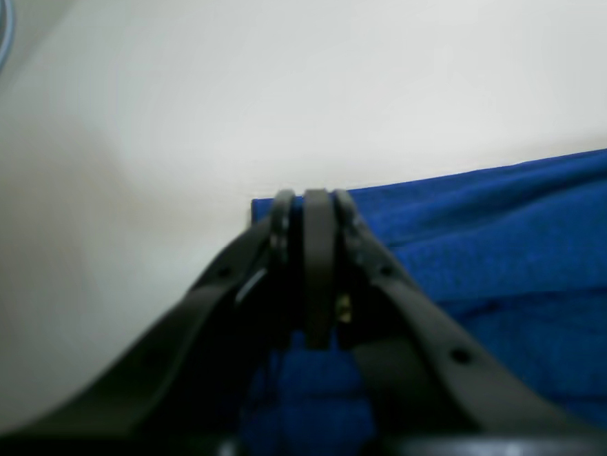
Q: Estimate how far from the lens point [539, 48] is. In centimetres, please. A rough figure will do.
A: 22 centimetres
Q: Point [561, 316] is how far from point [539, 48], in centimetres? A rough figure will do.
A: 15 centimetres
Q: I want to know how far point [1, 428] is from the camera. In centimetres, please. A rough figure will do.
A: 23 centimetres
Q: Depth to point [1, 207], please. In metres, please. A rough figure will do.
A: 0.25 metres
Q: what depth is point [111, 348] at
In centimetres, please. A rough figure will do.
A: 23 centimetres
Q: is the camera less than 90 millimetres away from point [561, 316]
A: No
